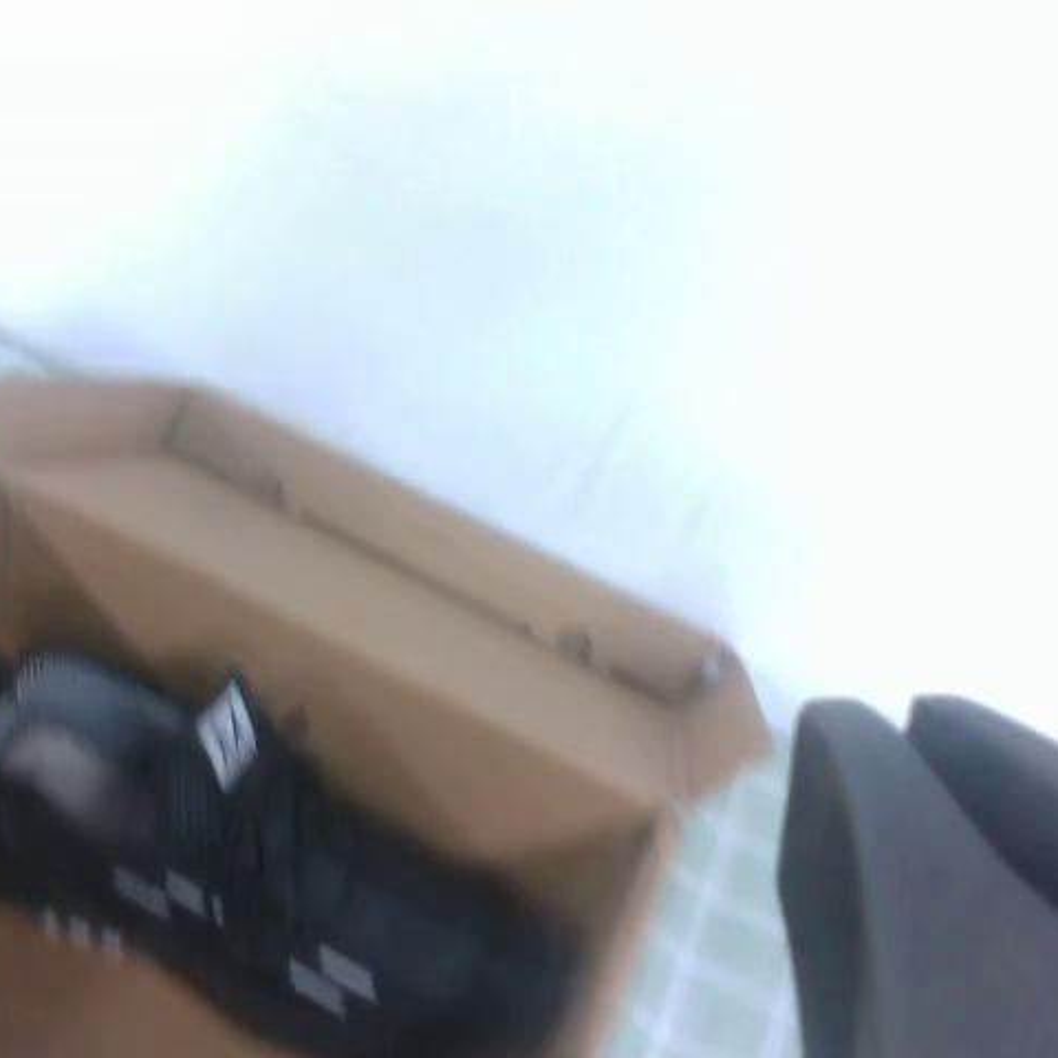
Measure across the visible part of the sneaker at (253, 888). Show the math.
Physical span: about 9.9 cm
Edges: (203, 991), (314, 766)
Span in pixels = sqrt((314 - 203)^2 + (991 - 766)^2) = 251 px
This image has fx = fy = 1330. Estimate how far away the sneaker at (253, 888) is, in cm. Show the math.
Distance from the camera = focal length * physical span / span in pixels = 1330 * 9.9 / 251 = 52.5 cm
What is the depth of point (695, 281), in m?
0.58
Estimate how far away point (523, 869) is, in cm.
57.7
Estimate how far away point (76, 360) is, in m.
0.80
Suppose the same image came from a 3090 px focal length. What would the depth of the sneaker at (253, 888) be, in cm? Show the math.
Distance from the camera = focal length * physical span / span in pixels = 3090 * 9.9 / 251 = 121.9 cm
